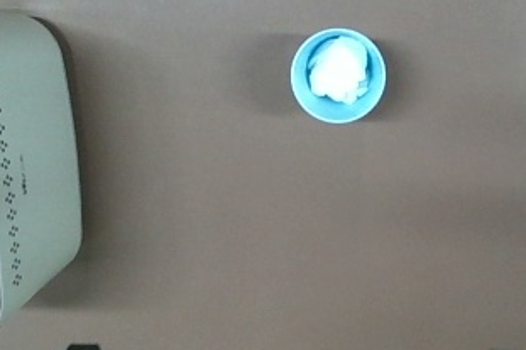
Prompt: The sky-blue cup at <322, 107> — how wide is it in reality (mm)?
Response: A grasp on the sky-blue cup at <322, 107> requires a jaw opening of about 81 millimetres.

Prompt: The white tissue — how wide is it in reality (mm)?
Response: A grasp on the white tissue requires a jaw opening of about 50 millimetres.

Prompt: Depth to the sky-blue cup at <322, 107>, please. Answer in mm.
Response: The estimated depth of the sky-blue cup at <322, 107> from the camera is 582 millimetres.

